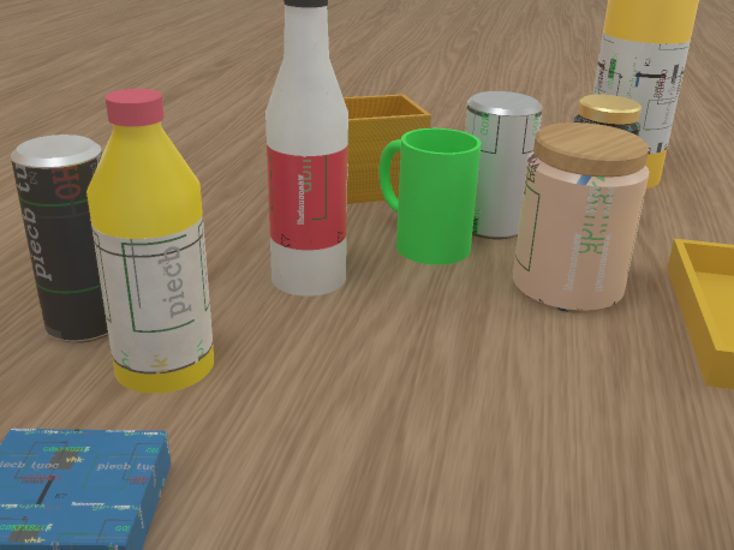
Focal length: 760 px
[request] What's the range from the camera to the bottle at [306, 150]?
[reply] 539 mm
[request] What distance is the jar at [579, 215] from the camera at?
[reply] 539 mm
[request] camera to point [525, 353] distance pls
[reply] 533 mm
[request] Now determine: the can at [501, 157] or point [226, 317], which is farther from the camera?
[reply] the can at [501, 157]
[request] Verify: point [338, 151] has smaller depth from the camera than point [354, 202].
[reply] yes
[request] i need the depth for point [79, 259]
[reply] 501 mm
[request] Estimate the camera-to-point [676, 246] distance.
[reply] 625 mm
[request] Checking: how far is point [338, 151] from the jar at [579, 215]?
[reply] 180 mm
